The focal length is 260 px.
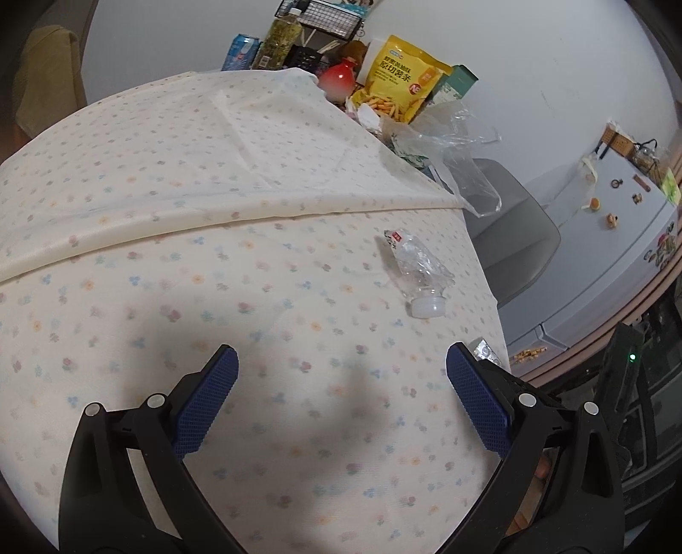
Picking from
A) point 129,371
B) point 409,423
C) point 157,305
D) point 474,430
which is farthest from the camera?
point 474,430

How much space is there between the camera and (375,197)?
0.309 m

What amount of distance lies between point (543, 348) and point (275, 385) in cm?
129.9

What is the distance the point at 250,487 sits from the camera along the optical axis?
97mm

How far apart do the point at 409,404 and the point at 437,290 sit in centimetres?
10.6

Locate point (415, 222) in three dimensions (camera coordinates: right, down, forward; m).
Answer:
(0.110, -0.074, 0.370)

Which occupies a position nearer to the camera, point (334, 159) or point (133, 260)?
point (133, 260)

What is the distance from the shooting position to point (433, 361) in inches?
8.55

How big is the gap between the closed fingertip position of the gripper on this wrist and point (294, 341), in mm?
48

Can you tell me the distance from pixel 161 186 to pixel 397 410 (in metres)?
0.262

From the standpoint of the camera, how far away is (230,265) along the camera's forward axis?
0.576 feet

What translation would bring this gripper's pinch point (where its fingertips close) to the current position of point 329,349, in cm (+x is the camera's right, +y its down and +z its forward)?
(-0.8, 1.8, 4.6)

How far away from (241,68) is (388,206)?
0.493 meters

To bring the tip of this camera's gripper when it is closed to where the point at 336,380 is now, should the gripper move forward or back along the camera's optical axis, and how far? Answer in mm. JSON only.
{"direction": "forward", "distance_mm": 33}

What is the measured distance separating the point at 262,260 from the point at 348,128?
0.363 m

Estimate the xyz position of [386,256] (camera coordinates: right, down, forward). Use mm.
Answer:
(49, -17, 277)

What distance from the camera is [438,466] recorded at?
15.1cm

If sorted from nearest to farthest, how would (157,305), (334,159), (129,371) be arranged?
(129,371)
(157,305)
(334,159)

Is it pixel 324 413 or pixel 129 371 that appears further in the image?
pixel 324 413

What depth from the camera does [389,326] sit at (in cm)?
21.7

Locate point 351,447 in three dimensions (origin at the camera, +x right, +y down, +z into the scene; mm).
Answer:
(7, 109, 138)

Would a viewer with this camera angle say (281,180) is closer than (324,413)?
No

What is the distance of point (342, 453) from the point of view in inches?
5.21

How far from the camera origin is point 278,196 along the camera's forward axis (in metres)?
0.214

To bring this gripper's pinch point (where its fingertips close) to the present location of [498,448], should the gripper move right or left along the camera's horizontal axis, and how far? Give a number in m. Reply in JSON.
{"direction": "right", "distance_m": 0.050}

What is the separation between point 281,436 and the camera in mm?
124

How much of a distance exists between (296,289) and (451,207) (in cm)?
44.0
